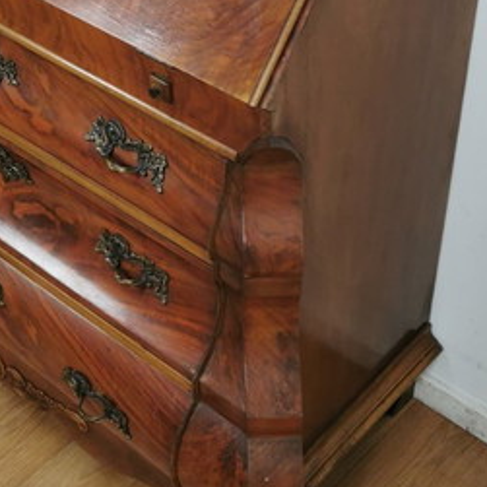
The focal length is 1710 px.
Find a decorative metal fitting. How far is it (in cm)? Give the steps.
Pixel: (123, 142)
Opposite edges: (92, 127), (163, 179)
Apparent size = √((163 - 92)² + (179 - 127)²) = 88 px
Actual size ≈ 10.4 cm
Distance from the camera = focal length · actual size / apparent size = 1710 · 10.4 / 88 = 202.1 cm
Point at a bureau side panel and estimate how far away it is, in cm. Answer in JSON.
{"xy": [392, 78], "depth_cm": 201.0}
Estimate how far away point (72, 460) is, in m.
2.47
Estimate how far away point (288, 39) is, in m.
1.78
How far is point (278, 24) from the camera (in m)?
1.78
